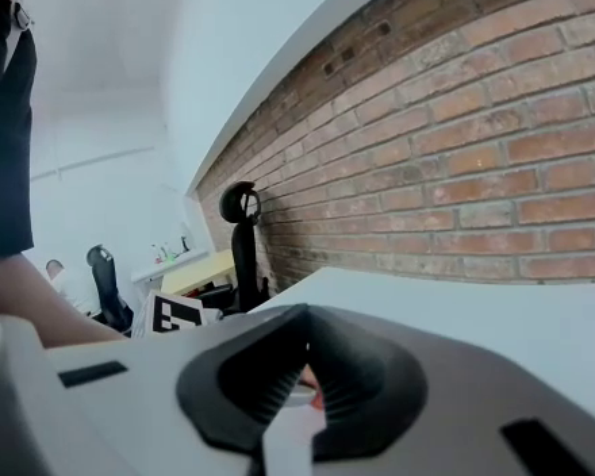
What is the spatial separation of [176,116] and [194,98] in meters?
0.606

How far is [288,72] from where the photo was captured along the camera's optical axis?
0.524 meters

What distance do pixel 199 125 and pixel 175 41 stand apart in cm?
86.6

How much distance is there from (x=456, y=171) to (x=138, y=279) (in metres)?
2.152

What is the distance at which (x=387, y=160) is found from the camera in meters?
0.426

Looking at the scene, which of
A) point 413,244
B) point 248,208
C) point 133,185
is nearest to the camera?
point 413,244

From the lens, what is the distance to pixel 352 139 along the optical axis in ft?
1.563

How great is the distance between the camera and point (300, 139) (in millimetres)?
621

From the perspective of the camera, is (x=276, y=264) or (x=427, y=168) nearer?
(x=427, y=168)

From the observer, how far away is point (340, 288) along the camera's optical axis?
58.4cm

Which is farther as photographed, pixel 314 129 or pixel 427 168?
pixel 314 129

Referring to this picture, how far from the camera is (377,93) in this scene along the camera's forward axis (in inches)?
14.58

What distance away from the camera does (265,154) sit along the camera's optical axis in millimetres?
812

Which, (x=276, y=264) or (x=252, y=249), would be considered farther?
(x=276, y=264)

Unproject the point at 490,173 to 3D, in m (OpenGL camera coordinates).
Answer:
(0.349, 0.106, -0.267)

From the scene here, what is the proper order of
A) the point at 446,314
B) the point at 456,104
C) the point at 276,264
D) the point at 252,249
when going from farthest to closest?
1. the point at 276,264
2. the point at 252,249
3. the point at 446,314
4. the point at 456,104

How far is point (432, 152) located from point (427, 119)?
0.221 ft

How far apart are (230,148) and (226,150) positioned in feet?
0.221

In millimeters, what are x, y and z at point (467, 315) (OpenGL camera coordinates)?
(305, -155, -300)

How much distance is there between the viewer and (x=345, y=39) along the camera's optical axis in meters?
0.357

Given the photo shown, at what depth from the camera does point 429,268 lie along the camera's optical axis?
44.3 centimetres

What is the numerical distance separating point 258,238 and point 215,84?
79.6 centimetres

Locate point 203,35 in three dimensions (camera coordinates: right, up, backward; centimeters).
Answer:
(-46.1, 89.0, -62.9)
